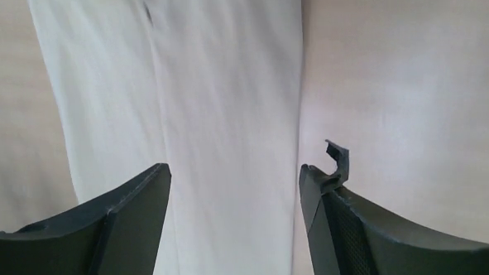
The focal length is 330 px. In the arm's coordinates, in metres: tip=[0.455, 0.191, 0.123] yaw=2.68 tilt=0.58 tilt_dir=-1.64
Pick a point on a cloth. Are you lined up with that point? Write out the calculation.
Cloth: pixel (169, 31)
Spot straight below the gripper: (270, 109)
Gap right in the image ≈ -0.078 m
Gap up in the image ≈ 0.055 m
Image right, in the arm's axes = (cos(yaw), sin(yaw)) = (cos(2.68), sin(2.68)) = (-0.895, 0.445)
Image up, in the arm's axes = (-sin(yaw), cos(yaw)) = (-0.445, -0.895)
Move = gap right · image right + gap up · image up = -0.078 · (-0.895, 0.445) + 0.055 · (-0.445, -0.895) = (0.045, -0.084) m
Goal = tip + move = (0.455, 0.191) + (0.045, -0.084) = (0.500, 0.107) m
Distance to move = √(0.045² + (-0.084)²) = 0.095 m
Lined up (within 0.02 m)? 0.095 ≥ 0.02, so no
